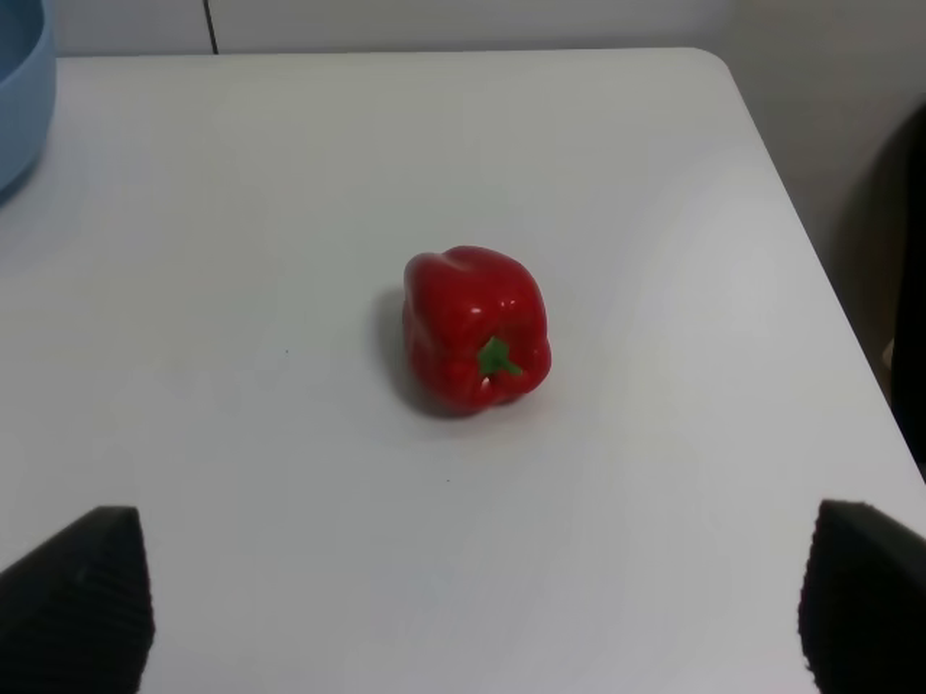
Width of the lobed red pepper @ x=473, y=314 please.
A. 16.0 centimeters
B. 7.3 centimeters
B
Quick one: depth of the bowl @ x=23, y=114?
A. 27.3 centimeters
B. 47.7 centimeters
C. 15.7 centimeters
B
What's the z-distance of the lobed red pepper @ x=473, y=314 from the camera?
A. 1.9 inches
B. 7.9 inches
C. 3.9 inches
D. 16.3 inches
D
